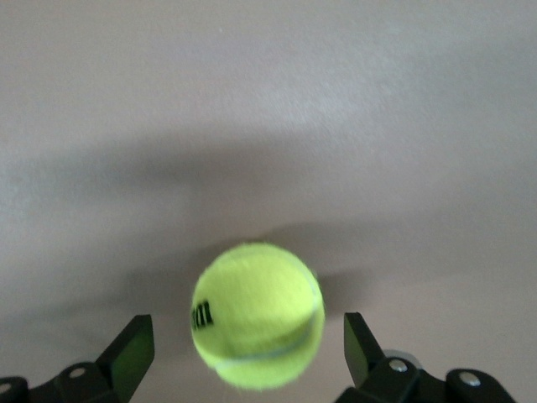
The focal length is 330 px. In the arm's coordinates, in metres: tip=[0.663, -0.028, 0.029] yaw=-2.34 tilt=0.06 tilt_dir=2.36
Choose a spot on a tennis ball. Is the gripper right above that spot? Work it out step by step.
Tennis ball: pixel (258, 306)
Where the gripper would land: (249, 321)
Error right in the picture: about 0.006 m
Error up in the picture: about 0.018 m
Picture right, in the arm's axes = (cos(yaw), sin(yaw)) = (cos(-2.34), sin(-2.34)) = (-0.696, -0.718)
Picture up, in the arm's axes = (-sin(yaw), cos(yaw)) = (0.718, -0.696)
Move = error right * picture right + error up * picture up = 0.006 * (-0.696, -0.718) + 0.018 * (0.718, -0.696) = (0.009, -0.017) m
Target = tip + move = (0.663, -0.028) + (0.009, -0.017) = (0.672, -0.045) m
Distance to move = sqrt(0.009^2 + (-0.017)^2) = 0.019 m
Lined up (within 0.02 m)? 0.019 < 0.02, so yes
